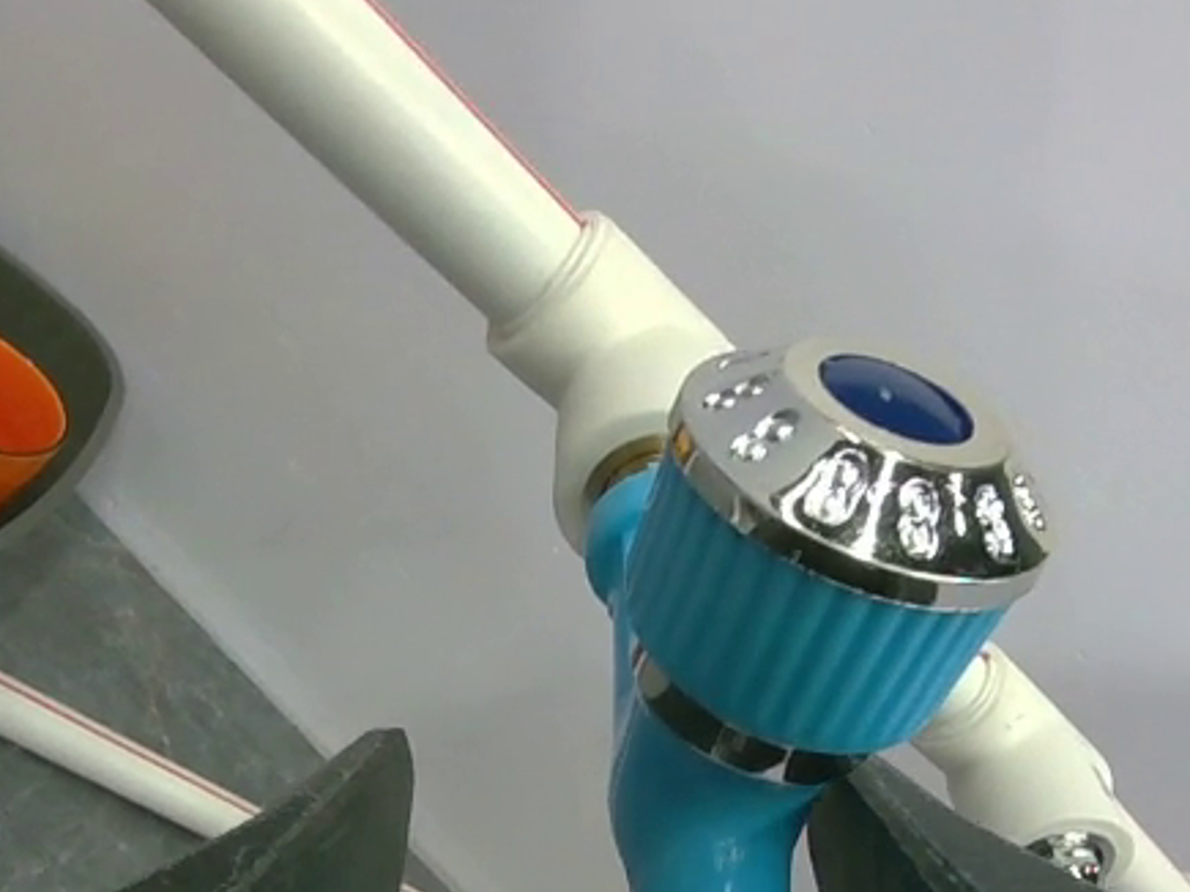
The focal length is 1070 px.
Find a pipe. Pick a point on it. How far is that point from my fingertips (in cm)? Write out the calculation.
Where the fingertips would meet: pixel (607, 757), depth: about 14.9 cm
Pipe: pixel (277, 17), depth: about 16.5 cm
Ahead = object depth - fingertip depth = 16.5 - 14.9 = 1.6 cm
Right of the fingertips: about -5.2 cm
Down from the fingertips: about -11.2 cm
Distance = sqrt(ahead^2 + right^2 + down^2) = sqrt(1.6^2 + (-5.2)^2 + (-11.2)^2) = 12.5 cm
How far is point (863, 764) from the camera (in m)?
0.124
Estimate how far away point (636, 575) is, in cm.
11.0
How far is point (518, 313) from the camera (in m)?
0.195
